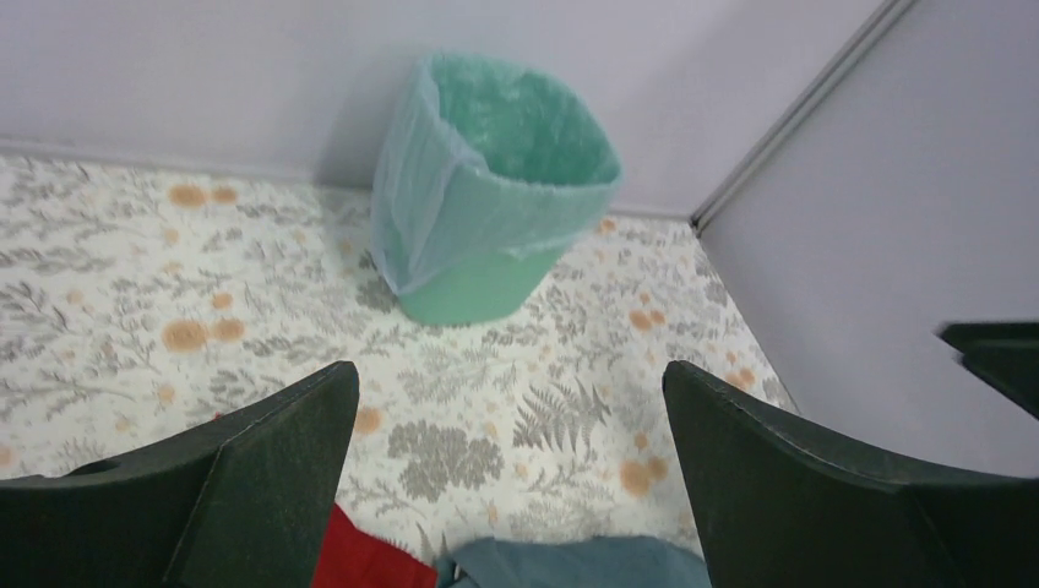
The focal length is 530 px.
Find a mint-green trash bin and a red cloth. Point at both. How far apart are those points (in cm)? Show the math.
Mint-green trash bin: at (478, 177), depth ≈ 46.6 cm
Red cloth: at (362, 562), depth ≈ 46.0 cm
Gap across the image ≈ 35.5 cm
Depth gap = 46.6 − 46.0 = 0.6 cm
Distance = √(gap across the image² + depth gap²) = √(35.5² + 0.6²) = 35.5 cm
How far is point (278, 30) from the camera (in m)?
0.571
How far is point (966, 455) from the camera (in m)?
0.707
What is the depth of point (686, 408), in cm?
13.1
